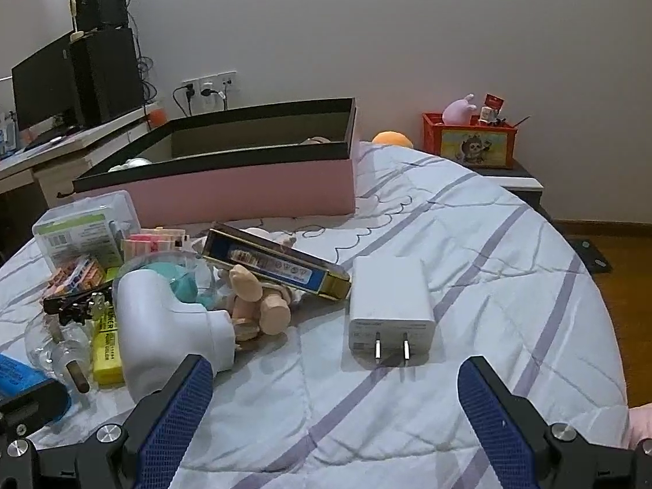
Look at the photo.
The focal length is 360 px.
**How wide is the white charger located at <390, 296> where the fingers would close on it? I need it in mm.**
37 mm

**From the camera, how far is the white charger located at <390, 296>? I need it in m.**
Roughly 0.163 m.

